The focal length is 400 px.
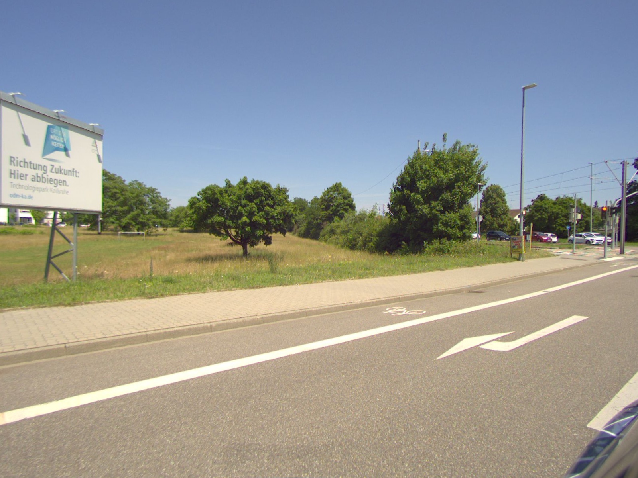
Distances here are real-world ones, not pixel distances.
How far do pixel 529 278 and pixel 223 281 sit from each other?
11073 mm

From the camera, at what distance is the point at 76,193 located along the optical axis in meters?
17.5

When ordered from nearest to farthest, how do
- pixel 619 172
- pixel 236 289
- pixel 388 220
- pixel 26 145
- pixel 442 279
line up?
pixel 236 289 < pixel 442 279 < pixel 26 145 < pixel 619 172 < pixel 388 220

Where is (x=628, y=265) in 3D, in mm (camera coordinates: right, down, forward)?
(14539, 1216, 19567)

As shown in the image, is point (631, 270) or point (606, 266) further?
point (606, 266)

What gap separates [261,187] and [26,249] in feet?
128

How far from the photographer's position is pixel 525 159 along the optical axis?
68.4 ft

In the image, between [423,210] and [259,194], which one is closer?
[259,194]

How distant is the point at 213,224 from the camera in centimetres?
3389

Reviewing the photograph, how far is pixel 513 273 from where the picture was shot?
15.0 m

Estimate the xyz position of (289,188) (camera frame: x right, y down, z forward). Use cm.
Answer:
(-250, -409, 3328)

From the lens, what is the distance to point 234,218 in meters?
30.4

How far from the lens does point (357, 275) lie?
492 inches

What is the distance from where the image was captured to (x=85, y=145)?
1802 cm

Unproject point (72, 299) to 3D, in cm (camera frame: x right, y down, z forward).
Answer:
(-458, 109, 712)

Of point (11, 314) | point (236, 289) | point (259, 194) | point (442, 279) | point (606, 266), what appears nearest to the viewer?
point (11, 314)

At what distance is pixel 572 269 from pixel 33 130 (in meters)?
23.0

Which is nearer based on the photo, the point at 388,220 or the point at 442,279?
the point at 442,279

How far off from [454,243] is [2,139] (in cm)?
3048

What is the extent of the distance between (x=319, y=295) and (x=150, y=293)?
11.9ft

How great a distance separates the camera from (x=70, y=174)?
17106 mm

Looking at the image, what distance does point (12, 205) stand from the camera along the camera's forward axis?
1424cm

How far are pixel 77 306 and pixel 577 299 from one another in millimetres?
10915
